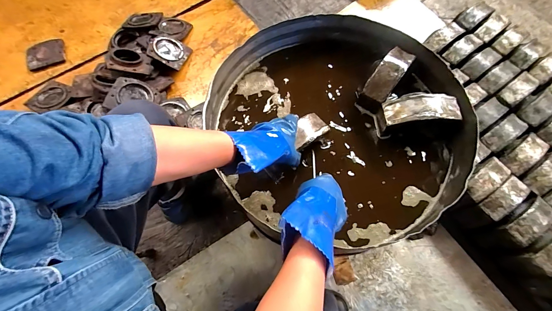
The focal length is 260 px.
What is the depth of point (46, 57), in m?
1.130
